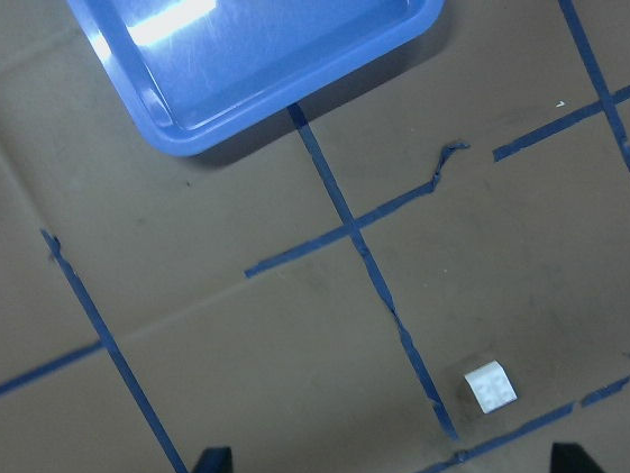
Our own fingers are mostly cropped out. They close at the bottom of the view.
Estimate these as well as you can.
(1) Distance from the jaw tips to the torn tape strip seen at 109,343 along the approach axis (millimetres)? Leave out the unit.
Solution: 303
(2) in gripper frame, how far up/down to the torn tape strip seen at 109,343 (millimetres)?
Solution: down: 42
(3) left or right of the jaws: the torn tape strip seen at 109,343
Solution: left
